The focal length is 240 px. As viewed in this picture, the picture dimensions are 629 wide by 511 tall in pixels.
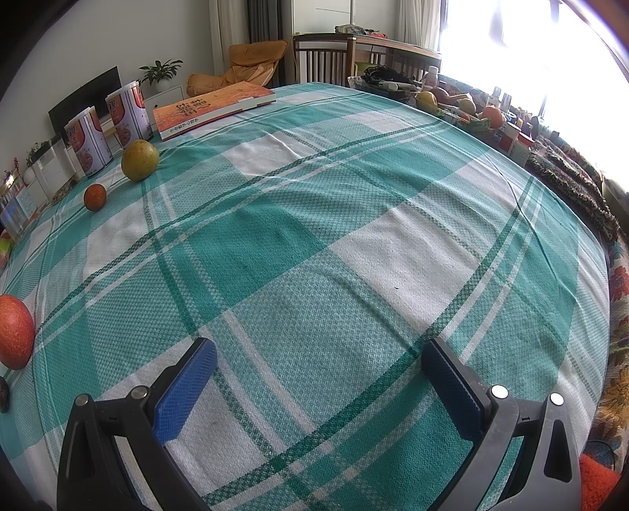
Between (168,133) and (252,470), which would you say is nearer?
(252,470)

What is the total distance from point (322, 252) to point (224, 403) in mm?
99

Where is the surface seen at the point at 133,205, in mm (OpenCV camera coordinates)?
(-182, -64, 181)

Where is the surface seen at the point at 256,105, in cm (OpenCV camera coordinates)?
(-10.2, -27.3, 32.3)

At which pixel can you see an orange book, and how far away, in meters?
(212,108), 0.290 meters

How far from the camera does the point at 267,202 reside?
0.563ft

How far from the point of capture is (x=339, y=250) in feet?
0.476

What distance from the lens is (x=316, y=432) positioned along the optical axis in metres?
0.087

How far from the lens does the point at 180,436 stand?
80 millimetres

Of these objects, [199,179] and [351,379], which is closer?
[351,379]

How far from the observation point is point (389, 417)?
0.292ft

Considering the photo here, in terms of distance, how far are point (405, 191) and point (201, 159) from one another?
0.681 ft

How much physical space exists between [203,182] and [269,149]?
7.6cm

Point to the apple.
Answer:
(14,332)

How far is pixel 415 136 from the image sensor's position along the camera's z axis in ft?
0.844

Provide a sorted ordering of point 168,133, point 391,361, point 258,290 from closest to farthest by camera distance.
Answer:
point 391,361, point 258,290, point 168,133

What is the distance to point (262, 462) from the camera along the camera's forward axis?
7.8 centimetres

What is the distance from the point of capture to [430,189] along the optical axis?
7.27 inches

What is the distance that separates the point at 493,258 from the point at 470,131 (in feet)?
1.511
